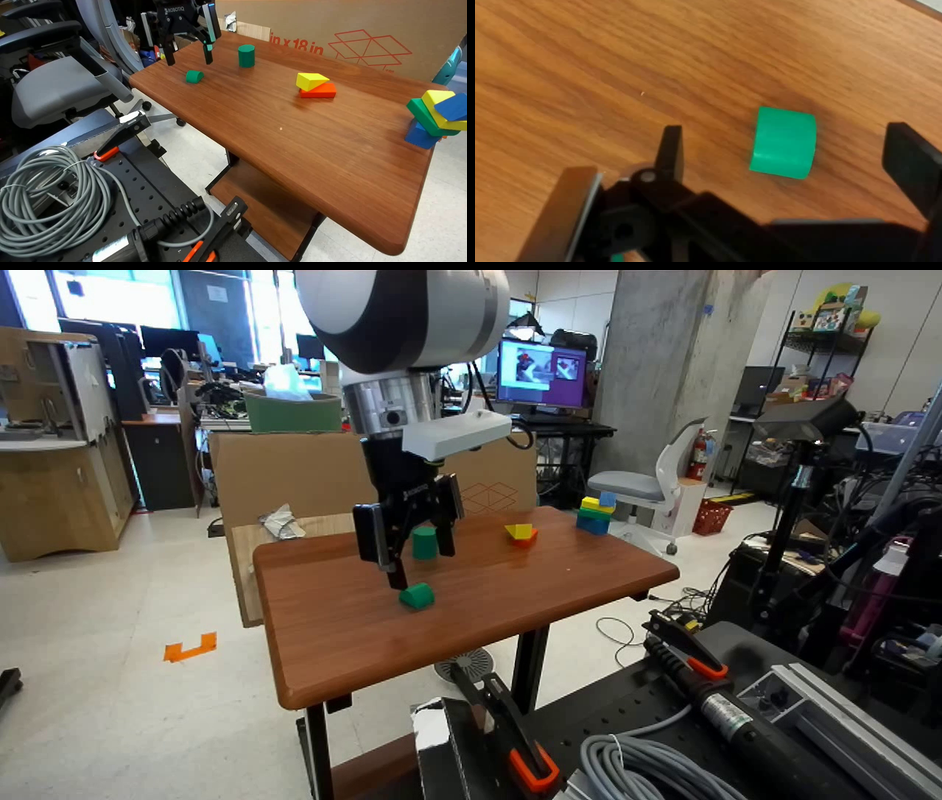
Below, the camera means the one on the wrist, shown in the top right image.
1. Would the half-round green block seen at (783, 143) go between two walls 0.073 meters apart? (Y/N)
Y.
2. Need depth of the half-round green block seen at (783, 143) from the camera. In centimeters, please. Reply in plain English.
The half-round green block seen at (783, 143) appears at a camera distance of 18.5 centimeters.
